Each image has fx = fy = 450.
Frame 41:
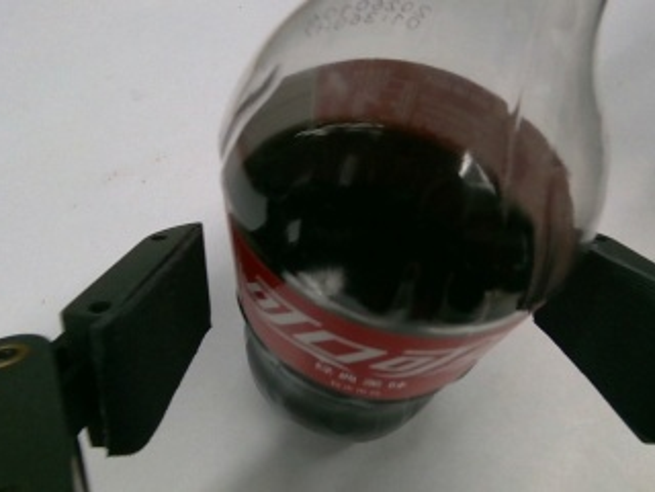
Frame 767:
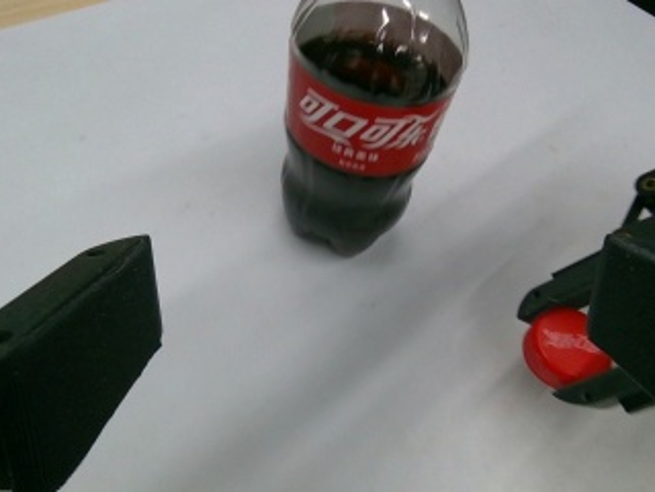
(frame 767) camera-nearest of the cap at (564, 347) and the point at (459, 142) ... cap at (564, 347)
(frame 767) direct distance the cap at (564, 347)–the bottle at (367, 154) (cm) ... 10
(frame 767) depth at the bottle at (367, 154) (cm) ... 16
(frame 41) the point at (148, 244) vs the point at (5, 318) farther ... point at (5, 318)
